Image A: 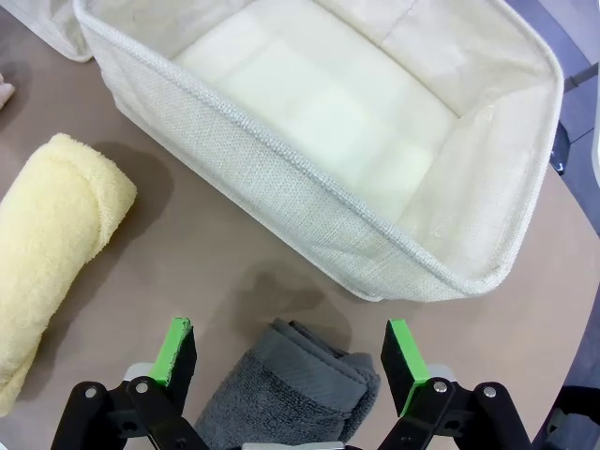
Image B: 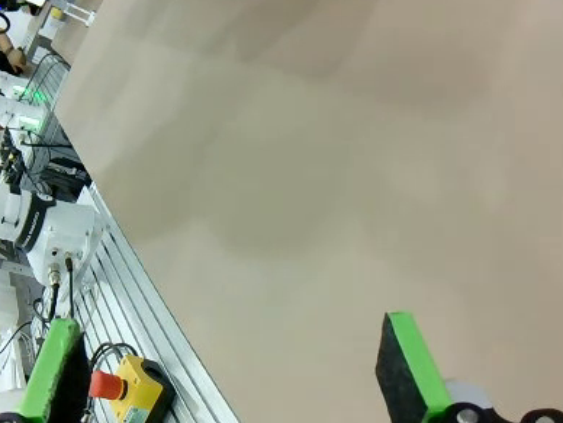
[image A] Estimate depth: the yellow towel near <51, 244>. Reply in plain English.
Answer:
Roughly 0.162 m.
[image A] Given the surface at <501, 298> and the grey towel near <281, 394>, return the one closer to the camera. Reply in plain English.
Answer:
Looks like the grey towel near <281, 394>.
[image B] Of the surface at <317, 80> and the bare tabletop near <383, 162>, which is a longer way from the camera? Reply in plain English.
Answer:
the surface at <317, 80>
